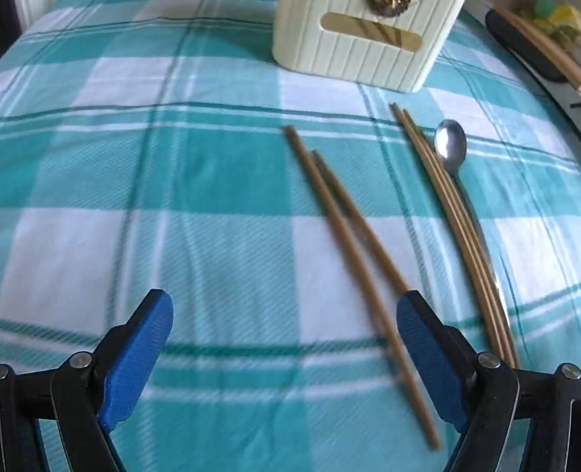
<question>Which is farther out, the checked cloth at pixel (x=78, y=176) or the cream holder at pixel (x=369, y=20)? Answer in a sentence.</question>
<answer>The cream holder is the farther one.</answer>
<question>Quick one: depth of the spot at (x=482, y=76)? No need to be exact. Tell me briefly.</question>
<answer>About 369 mm from the camera.</answer>
<question>please estimate depth for the spot at (x=61, y=333)
No need to be exact. Answer in a sentence.</question>
<answer>Its depth is about 130 mm.</answer>
<question>how far between the cream holder at pixel (x=369, y=20) and the checked cloth at pixel (x=78, y=176)
No need to be exact. Tell me briefly.</question>
<answer>Around 257 mm.</answer>
<question>Need depth of the spot at (x=268, y=351) from the camera. No need to be exact. Tell me briefly.</question>
<answer>152 mm, roughly.</answer>
